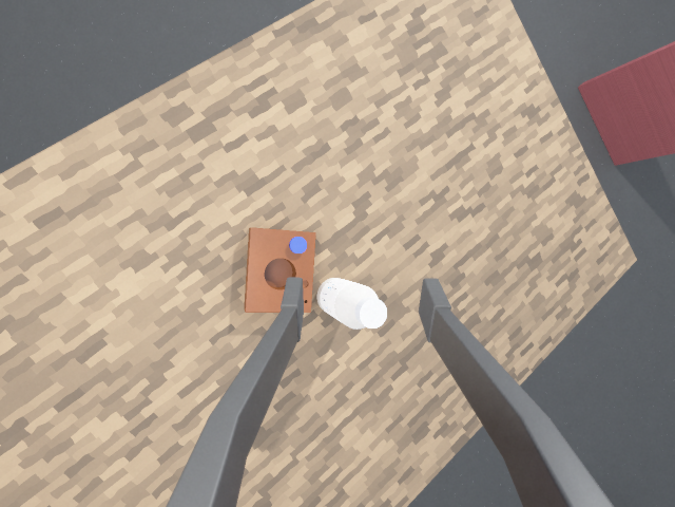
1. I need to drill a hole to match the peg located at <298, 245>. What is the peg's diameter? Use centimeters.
2.1
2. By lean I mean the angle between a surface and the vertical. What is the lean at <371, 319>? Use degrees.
90
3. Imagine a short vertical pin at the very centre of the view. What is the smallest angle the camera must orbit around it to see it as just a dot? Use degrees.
18
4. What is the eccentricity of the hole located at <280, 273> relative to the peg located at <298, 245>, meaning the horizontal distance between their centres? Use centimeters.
4.0
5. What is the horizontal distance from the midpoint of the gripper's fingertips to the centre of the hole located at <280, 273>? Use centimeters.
0.9
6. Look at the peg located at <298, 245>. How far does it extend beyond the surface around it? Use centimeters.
0.7
